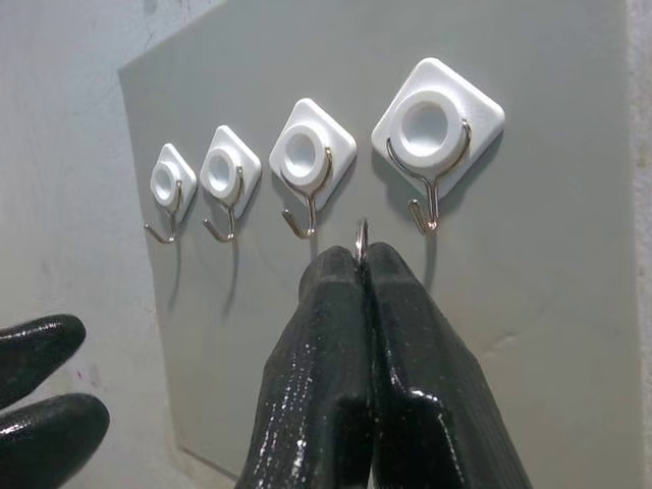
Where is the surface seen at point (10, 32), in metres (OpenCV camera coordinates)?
(-0.321, -0.211, 0.418)

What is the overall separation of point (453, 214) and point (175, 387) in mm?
246

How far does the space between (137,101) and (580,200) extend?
271 mm

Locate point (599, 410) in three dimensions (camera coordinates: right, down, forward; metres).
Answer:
(0.086, 0.053, 0.129)

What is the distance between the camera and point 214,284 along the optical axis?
0.247m

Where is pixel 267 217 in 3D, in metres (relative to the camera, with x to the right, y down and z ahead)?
(-0.031, -0.012, 0.211)

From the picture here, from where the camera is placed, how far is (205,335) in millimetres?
262

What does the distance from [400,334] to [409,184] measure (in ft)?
0.341

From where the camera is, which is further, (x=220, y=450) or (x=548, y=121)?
(x=220, y=450)

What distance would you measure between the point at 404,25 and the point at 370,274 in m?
0.113

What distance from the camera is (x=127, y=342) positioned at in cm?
34.2

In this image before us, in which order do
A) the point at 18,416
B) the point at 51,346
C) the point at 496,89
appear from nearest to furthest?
the point at 18,416 → the point at 496,89 → the point at 51,346

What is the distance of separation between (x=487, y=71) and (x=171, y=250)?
0.218 meters

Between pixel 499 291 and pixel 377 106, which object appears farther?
pixel 377 106

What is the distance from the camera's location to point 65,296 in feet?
1.395

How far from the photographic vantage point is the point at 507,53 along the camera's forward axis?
0.130 metres

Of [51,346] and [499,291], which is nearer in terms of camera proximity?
[499,291]

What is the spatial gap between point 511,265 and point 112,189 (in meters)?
0.300

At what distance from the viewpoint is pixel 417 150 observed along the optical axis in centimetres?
14.9

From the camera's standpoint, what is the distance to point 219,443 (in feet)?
0.883

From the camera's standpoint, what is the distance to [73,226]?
1.270 feet

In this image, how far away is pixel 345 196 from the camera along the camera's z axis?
0.586 feet

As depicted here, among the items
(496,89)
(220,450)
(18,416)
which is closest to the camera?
(18,416)
